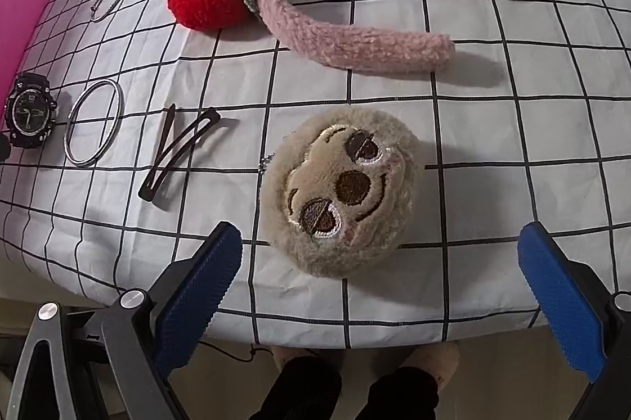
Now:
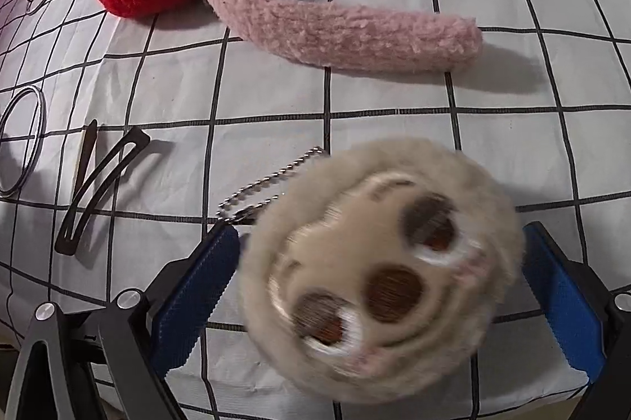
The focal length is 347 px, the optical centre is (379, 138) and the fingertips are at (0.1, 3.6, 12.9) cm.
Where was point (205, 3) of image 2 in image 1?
[260, 22]
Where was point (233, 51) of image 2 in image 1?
[283, 57]
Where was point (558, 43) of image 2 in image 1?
[520, 50]
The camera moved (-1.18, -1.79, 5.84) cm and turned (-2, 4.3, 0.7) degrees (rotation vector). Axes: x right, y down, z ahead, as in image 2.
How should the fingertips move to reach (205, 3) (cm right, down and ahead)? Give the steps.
In image 1: (260, 22)
Lens distortion: too large to triangulate
Estimated depth ≈ 13.6 cm
Right of the camera ≈ -8.0 cm
Down from the camera ≈ -6.2 cm
Offset = (right, down, depth) − fingertips = (-8.0, -6.2, 13.6) − (0.1, 3.6, 12.9) = (-8.1, -9.8, 0.7) cm
Would the fingertips close on that exact spot? no
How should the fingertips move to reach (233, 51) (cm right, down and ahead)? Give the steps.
In image 1: (283, 57)
Lens distortion: too large to triangulate
Estimated depth ≈ 13.5 cm
Right of the camera ≈ -6.2 cm
Down from the camera ≈ -3.7 cm
Offset = (right, down, depth) − fingertips = (-6.2, -3.7, 13.5) − (0.1, 3.6, 12.9) = (-6.3, -7.3, 0.6) cm
Would the fingertips close on that exact spot? no
